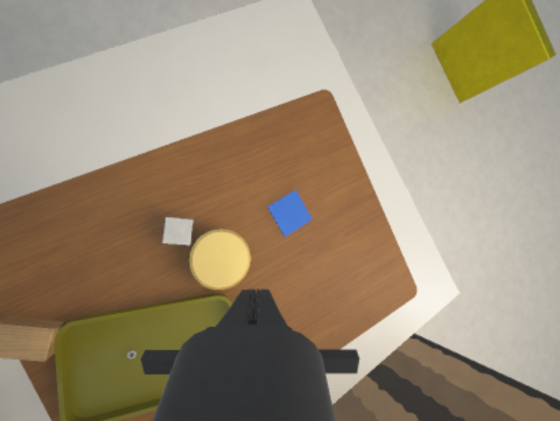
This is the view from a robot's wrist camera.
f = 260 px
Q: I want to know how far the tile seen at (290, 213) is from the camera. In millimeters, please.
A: approximately 435 millimeters
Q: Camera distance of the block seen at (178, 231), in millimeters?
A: approximately 350 millimeters
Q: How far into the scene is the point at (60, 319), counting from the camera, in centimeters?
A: approximately 33.0 centimeters
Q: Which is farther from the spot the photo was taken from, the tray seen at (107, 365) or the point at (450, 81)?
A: the point at (450, 81)
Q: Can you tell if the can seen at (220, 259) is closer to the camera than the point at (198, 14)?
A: yes
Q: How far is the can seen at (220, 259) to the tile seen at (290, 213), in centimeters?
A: approximately 13.6 centimeters
